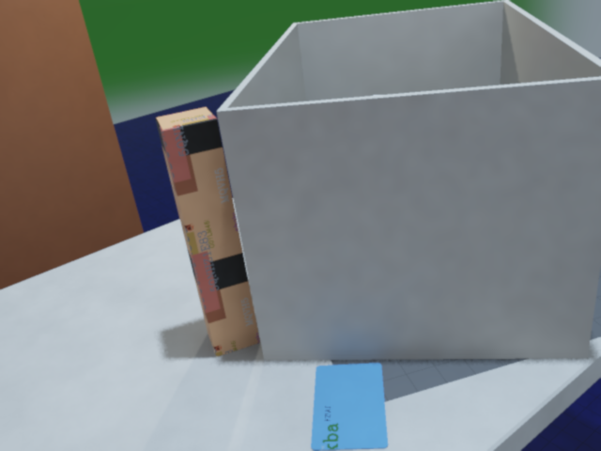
Input: From where this photo was taken, how far away is the box at <209, 226>? Roughly is fine. Say it as you would aloud.
Output: Forty-five centimetres.
Input: Tell me the distance between the card at <348, 408> and the box at <209, 226>. Roughly is fine. Say it as you would aloud.
Output: Eighteen centimetres.
Input: Where along the depth axis is the point at <255, 219>, counting from the camera? Roughly is fine. Say it as you would aloud.
Output: Forty-two centimetres.
Input: depth of the point at <411, 146>
Roughly is fine. Say it as you would aloud.
Output: Thirty-eight centimetres.
